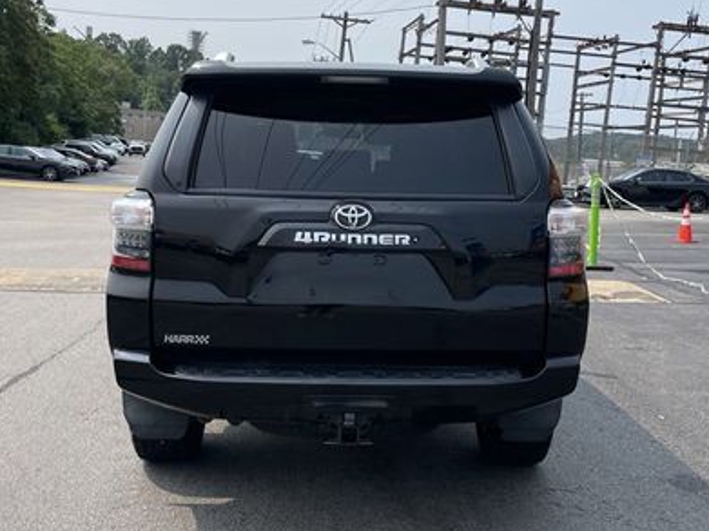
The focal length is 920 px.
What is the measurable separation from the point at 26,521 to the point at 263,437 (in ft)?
4.91

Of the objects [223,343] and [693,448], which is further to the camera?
[693,448]

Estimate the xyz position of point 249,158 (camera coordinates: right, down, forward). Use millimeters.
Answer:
(-427, -436, 3758)

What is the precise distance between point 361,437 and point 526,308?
2.70 ft

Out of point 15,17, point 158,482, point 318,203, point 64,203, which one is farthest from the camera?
point 15,17

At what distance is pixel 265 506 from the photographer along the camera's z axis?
4202 mm

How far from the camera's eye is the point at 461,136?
383 centimetres

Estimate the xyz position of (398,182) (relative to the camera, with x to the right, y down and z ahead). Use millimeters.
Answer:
(176, -337, 3718)

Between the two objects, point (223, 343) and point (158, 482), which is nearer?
point (223, 343)

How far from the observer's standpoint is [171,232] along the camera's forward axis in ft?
11.8

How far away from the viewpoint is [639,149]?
4403cm

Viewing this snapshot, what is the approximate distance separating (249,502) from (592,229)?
31.3 ft

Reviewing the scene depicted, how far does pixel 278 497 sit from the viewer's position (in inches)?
170

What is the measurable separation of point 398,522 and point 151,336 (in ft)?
4.53

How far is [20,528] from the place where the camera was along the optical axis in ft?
12.9

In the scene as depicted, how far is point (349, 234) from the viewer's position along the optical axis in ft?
11.6

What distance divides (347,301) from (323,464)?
5.02 ft

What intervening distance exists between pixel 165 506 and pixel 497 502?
4.98ft

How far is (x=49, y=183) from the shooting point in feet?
124

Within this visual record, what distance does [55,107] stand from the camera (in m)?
59.0

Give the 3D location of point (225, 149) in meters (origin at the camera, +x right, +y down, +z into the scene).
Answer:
(-0.53, -0.48, 3.78)

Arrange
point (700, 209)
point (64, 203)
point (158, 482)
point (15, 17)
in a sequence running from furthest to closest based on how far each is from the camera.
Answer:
point (15, 17) → point (700, 209) → point (64, 203) → point (158, 482)

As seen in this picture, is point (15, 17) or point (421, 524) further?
point (15, 17)
